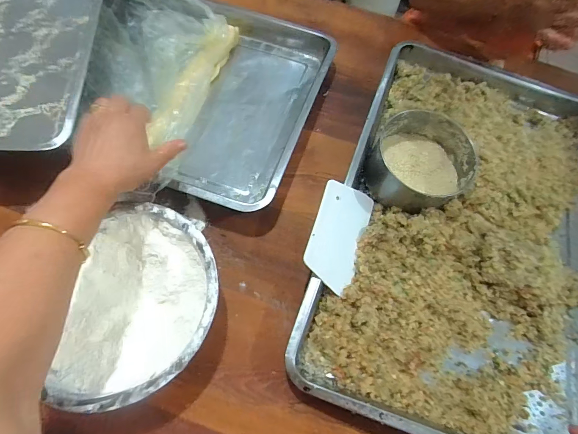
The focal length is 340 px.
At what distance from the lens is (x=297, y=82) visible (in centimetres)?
61.3

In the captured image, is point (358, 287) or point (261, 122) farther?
point (261, 122)

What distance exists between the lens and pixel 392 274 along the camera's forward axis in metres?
0.469

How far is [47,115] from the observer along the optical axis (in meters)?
0.503

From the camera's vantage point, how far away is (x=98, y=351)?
0.399 metres

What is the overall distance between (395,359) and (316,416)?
11.9 centimetres

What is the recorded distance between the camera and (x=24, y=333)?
243 mm

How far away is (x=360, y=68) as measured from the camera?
0.652 m

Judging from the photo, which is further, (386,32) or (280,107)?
(386,32)

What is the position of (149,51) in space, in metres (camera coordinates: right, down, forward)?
(-0.255, -0.302, 0.618)

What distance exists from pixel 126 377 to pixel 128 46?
56.0 cm

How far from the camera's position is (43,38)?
56.7cm

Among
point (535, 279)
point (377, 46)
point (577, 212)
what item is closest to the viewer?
point (535, 279)

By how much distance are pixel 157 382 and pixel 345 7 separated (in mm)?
769

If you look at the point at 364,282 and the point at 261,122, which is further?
the point at 261,122

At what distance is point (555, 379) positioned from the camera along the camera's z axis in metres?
0.411

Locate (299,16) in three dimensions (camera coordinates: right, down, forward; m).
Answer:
(0.022, -0.426, 0.715)

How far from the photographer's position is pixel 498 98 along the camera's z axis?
0.600m

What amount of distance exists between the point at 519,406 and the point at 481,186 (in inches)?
11.70

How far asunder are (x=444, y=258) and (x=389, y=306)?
11.3cm

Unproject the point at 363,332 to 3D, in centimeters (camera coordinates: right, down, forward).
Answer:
(9.4, 14.4, 42.1)

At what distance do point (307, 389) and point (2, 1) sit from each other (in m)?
0.796

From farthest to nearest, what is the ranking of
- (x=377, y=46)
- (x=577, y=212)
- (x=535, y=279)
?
(x=377, y=46)
(x=577, y=212)
(x=535, y=279)
